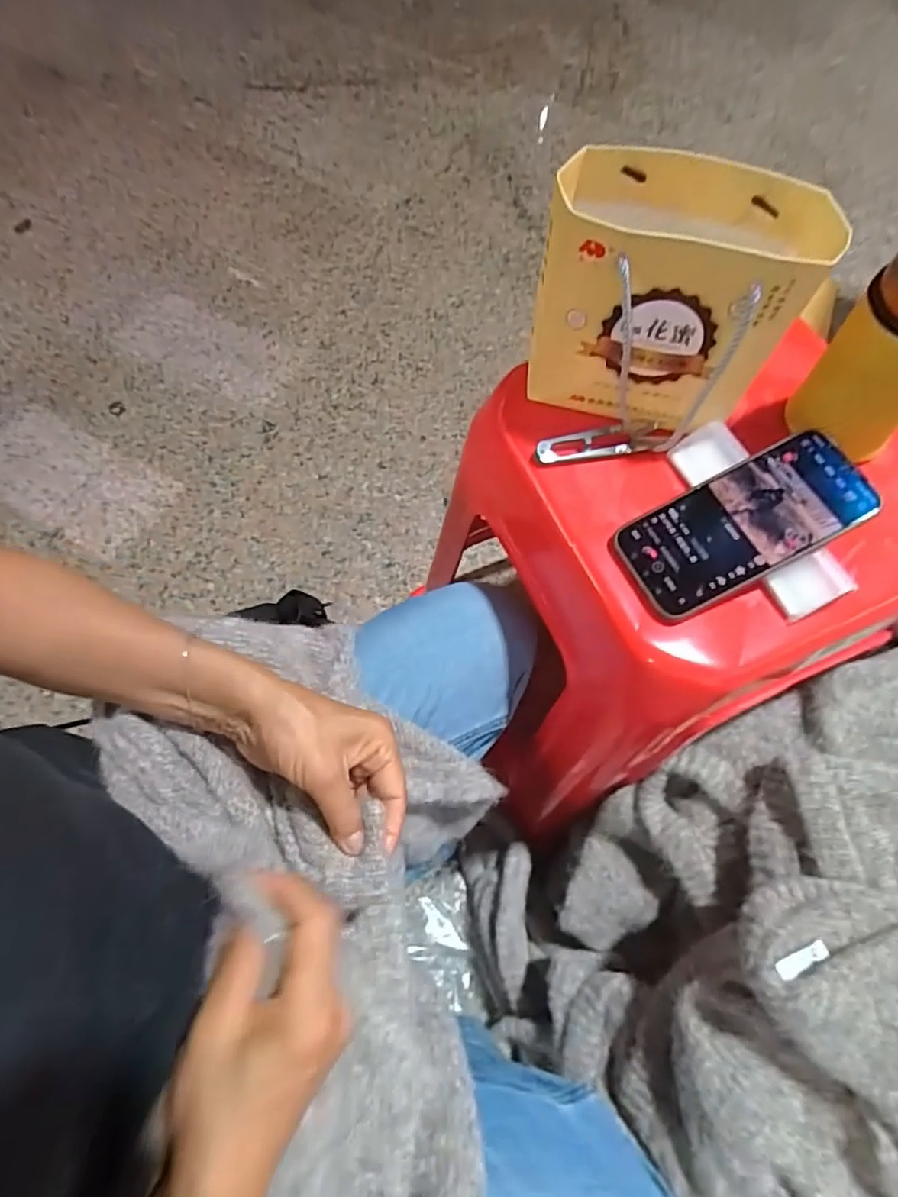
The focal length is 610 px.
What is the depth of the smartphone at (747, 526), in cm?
41.3
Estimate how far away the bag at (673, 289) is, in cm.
42.3
